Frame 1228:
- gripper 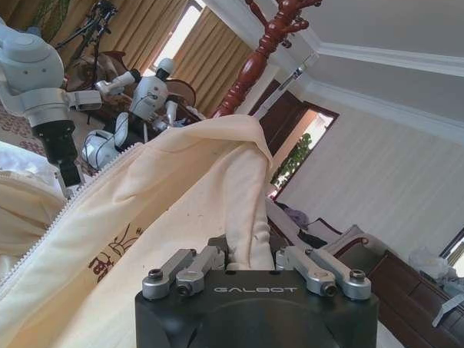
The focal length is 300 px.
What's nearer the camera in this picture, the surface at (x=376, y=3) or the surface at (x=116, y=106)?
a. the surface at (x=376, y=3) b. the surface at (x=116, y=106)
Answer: a.
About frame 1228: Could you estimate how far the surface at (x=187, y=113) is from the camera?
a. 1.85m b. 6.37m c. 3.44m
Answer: c.
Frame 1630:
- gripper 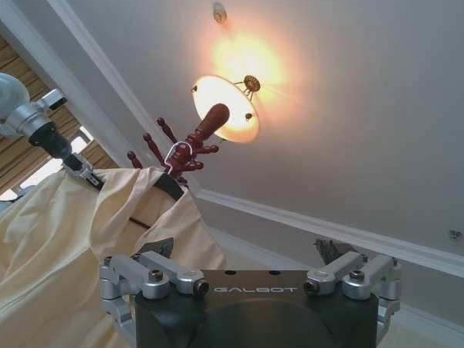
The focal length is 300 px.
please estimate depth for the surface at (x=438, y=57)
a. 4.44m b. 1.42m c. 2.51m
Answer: b.
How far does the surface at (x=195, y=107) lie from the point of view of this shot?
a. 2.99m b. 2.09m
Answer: a.
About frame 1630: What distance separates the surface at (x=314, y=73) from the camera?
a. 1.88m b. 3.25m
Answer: a.
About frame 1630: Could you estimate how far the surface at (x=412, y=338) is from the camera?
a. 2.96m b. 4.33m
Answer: a.
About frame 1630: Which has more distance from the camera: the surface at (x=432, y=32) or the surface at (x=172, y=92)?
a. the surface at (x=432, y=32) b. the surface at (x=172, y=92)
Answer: b.
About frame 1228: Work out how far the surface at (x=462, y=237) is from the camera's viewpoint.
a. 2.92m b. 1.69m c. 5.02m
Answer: a.
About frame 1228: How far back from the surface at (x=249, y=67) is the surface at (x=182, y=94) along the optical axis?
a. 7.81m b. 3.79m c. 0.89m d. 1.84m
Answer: b.
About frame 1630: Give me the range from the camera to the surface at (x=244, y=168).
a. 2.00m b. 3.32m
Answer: b.
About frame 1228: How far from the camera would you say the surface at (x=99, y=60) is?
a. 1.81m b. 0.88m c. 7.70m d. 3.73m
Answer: d.
